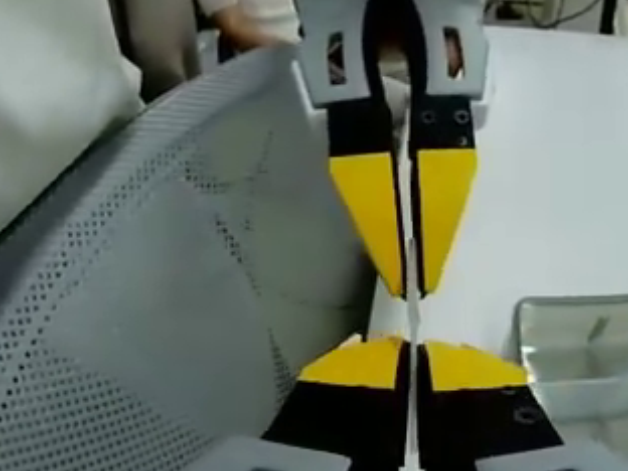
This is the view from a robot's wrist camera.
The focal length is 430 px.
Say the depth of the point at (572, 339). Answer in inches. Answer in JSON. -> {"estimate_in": 8.5}
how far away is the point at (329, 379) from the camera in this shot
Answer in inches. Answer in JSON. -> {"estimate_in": 3.5}
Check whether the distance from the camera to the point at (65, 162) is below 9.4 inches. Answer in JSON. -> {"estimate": true}
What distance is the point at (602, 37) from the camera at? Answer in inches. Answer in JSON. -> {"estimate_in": 22.6}
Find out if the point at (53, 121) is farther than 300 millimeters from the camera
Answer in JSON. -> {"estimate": false}
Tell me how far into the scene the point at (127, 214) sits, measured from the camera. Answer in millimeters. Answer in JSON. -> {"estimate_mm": 189}
